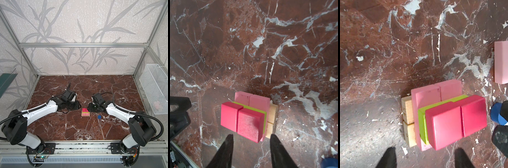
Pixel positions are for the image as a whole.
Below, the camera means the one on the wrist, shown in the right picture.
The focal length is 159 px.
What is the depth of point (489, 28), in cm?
23.7
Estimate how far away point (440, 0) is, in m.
0.194
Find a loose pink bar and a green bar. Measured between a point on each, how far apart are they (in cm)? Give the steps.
Loose pink bar: pixel (504, 62), depth ~ 23.6 cm
Green bar: pixel (422, 122), depth ~ 15.0 cm
Difference in the image plane ~ 13.2 cm
Depth difference = 23.6 - 15.0 = 8.6 cm
Total distance = sqrt(difference in the image plane**2 + depth difference**2) = sqrt(13.2**2 + 8.6**2) = 15.8 cm
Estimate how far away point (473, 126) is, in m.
0.155
